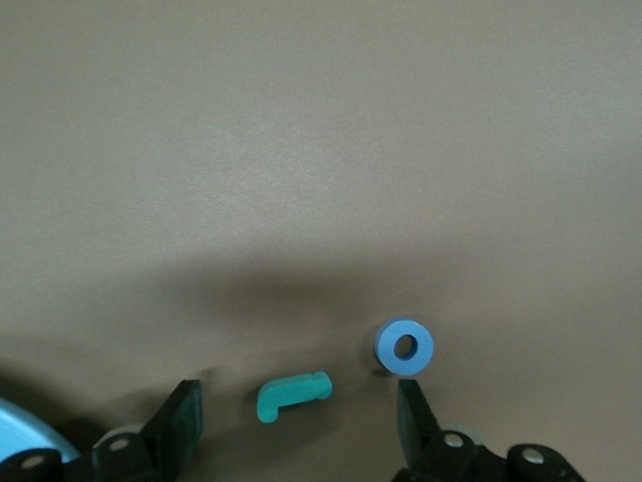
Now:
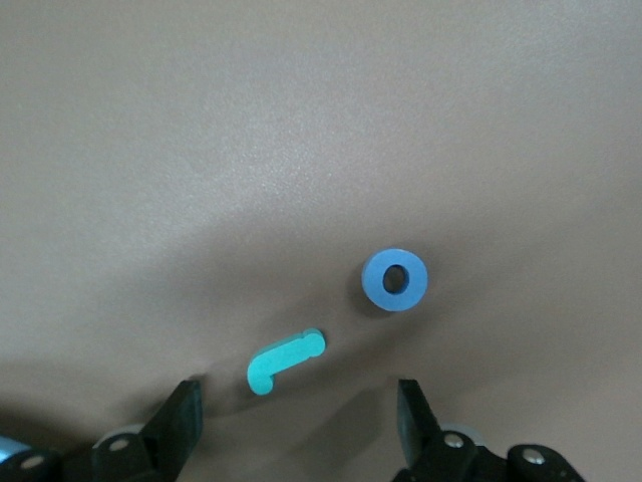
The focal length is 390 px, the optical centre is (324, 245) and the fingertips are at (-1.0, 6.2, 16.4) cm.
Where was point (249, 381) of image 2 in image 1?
[257, 407]
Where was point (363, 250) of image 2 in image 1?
[380, 314]
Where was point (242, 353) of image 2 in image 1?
[254, 379]
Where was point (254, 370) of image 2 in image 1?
[263, 397]
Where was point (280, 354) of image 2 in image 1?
[289, 389]
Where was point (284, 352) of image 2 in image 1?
[293, 388]
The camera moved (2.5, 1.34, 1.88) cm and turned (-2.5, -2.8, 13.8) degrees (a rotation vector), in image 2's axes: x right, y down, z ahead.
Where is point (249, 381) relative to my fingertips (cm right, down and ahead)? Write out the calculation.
In image 1: (257, 407)
Lens distortion: small
Corrected for the turn = (257, 407) rotated by (2.5, 2.8, -13.8) degrees = (315, 396)
Disparity in x = 315 − 249 = 66 px
Pixels from centre = 315 − 324 = -9 px
Depth = (focal length × move right − pixels from centre × move ahead) ÷ disparity = (390 × 2.5 − (-9) × 1.88) ÷ 66 = (975 − (-16.92)) ÷ 66 = 991.92 ÷ 66 = 15.0 cm
Right of the camera = (x − centre x) × depth ÷ focal length = (249 − 324) × 15.0 ÷ 390 = -2.9 cm
Down from the camera = (y − centre y) × depth ÷ focal length = (381 − 245) × 15.0 ÷ 390 = 5.2 cm
From the fingertips = (right, down, depth) − fingertips = (-2.9, 5.2, 15.0) − (-1.0, 6.2, 16.4) = (-1.9, -1.0, -1.4) cm
Between the fingers? maybe
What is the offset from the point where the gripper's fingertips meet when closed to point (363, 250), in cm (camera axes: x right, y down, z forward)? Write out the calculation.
In image 1: (380, 314)
Lens distortion: small
Corrected for the turn = (380, 314) rotated by (2.5, 2.8, -13.8) degrees = (412, 280)
Disparity in x = 412 − 363 = 49 px
Pixels from centre = 412 − 324 = 88 px
Depth = (focal length × move right − pixels from centre × move ahead) ÷ disparity = (390 × 2.5 − 88 × 1.88) ÷ 49 = (975 − 165.44) ÷ 49 = 809.56 ÷ 49 = 16.5 cm
Right of the camera = (x − centre x) × depth ÷ focal length = (363 − 324) × 16.5 ÷ 390 = 1.6 cm
Down from the camera = (y − centre y) × depth ÷ focal length = (250 − 245) × 16.5 ÷ 390 = 0.2 cm
From the fingertips = (right, down, depth) − fingertips = (1.6, 0.2, 16.5) − (-1.0, 6.2, 16.4) = (2.6, -6.0, 0.1) cm
Between the fingers? no
